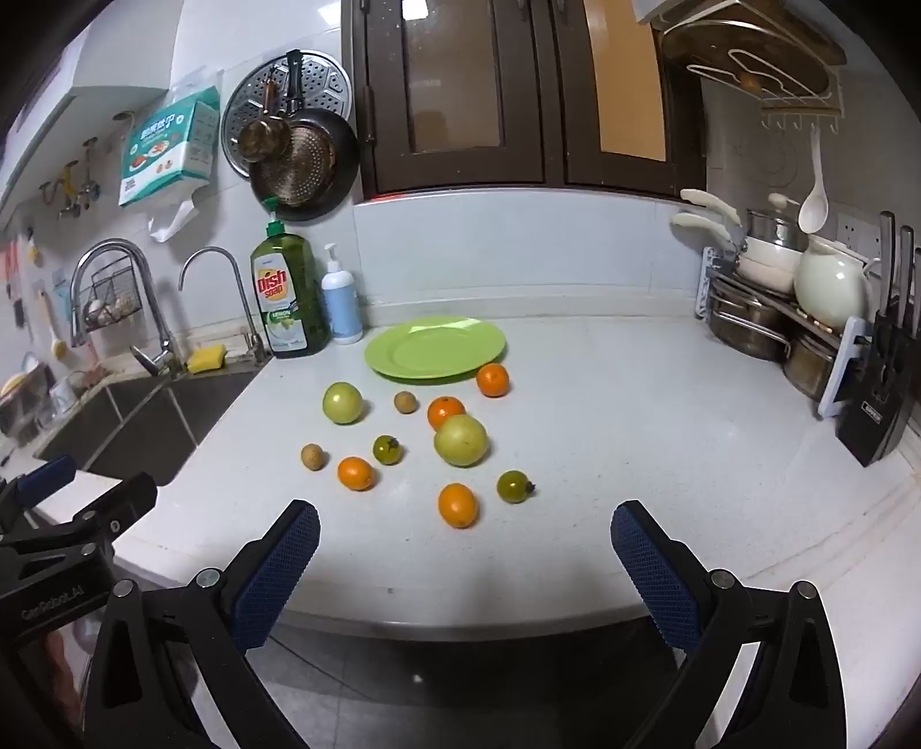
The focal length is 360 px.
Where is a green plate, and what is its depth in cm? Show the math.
Location: (430, 347)
Edge pixels: (364, 355), (505, 340)
Apparent size = sqrt((505 - 364)^2 + (355 - 340)^2) = 142 px
Real size ≈ 22.0 cm
Depth = focal length * real size / apparent size = 360 * 22.0 / 142 = 55.8 cm
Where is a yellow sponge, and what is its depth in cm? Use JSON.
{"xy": [209, 357], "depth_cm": 63.3}
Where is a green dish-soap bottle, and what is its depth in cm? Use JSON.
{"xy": [282, 269], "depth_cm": 51.0}
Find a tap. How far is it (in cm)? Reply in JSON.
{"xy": [167, 360], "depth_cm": 60.0}
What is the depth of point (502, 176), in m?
0.604
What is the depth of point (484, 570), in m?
0.248
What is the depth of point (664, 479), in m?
0.306
